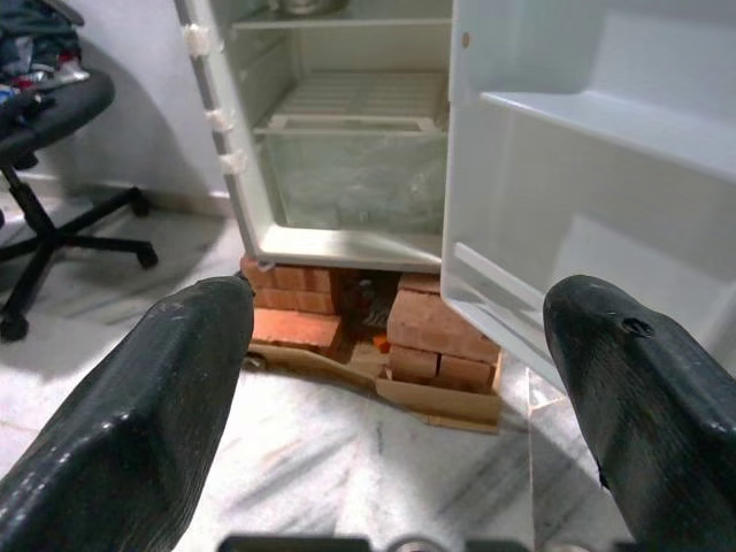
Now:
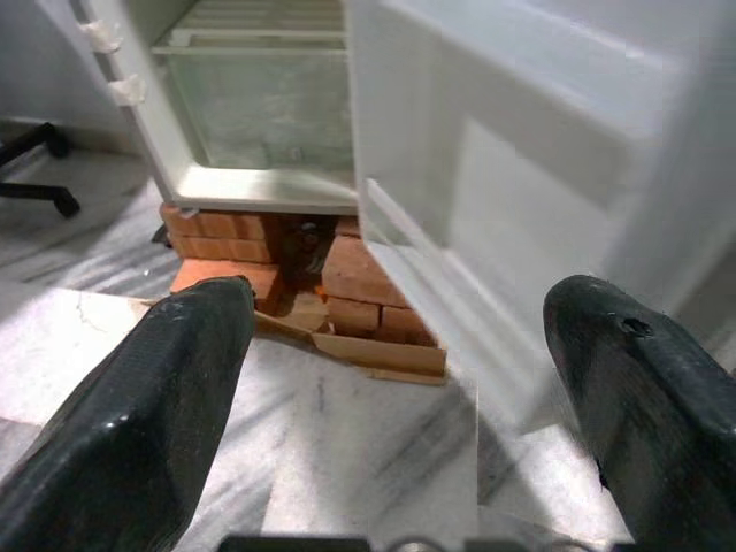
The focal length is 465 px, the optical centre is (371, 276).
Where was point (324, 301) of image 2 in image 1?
[384, 350]
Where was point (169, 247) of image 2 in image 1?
hidden
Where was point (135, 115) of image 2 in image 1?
[236, 182]
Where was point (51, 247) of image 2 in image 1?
[132, 295]
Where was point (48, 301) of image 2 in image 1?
hidden
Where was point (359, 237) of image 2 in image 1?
[420, 291]
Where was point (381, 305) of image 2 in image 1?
[440, 354]
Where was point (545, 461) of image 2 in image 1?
[599, 513]
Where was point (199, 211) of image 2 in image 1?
[275, 264]
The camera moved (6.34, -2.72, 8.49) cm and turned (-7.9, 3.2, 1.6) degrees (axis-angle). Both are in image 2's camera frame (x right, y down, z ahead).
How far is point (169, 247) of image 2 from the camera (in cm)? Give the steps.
In image 1: hidden, so can't triangulate
Depth by eye ≈ 106.3 cm
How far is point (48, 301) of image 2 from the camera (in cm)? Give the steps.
In image 1: hidden, so can't triangulate
Depth by eye ≈ 97.5 cm
